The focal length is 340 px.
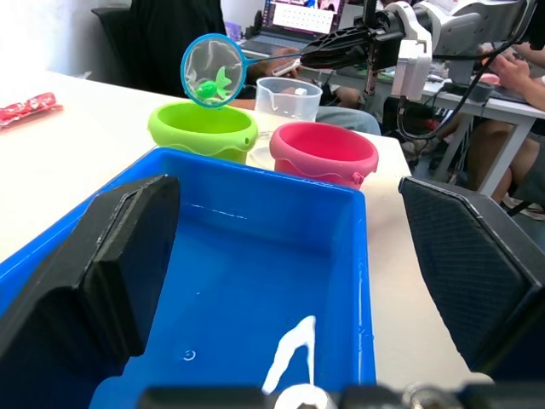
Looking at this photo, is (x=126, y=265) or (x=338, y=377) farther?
(x=338, y=377)

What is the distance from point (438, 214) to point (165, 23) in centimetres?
92.8

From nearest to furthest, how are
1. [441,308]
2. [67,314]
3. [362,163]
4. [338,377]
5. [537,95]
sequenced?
1. [67,314]
2. [441,308]
3. [338,377]
4. [362,163]
5. [537,95]

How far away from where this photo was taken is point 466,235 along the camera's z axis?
68mm

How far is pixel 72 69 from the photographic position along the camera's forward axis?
2.767ft

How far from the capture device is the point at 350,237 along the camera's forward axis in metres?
0.239

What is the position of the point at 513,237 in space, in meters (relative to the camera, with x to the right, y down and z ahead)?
(0.045, 0.006, 0.062)

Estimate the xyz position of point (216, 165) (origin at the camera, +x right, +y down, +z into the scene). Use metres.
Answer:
(-0.048, -0.033, 0.298)

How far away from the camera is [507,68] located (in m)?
1.021

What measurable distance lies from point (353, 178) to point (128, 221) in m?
0.264

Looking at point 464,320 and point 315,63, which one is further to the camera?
point 315,63

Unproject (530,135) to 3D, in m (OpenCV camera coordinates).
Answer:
(0.862, -0.224, 1.093)

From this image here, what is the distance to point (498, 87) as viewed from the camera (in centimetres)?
106.8

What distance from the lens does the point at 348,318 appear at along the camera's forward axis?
175 mm

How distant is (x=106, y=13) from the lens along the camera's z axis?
819 millimetres

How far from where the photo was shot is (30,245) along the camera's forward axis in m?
0.170

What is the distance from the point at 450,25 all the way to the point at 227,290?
35.0cm

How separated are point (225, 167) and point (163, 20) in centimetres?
71.8

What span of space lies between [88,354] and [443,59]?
438 mm

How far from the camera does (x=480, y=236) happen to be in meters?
0.064

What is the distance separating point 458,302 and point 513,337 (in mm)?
12

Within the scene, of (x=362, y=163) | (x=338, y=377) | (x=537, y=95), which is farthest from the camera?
(x=537, y=95)

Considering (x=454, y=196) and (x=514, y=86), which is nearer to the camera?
(x=454, y=196)
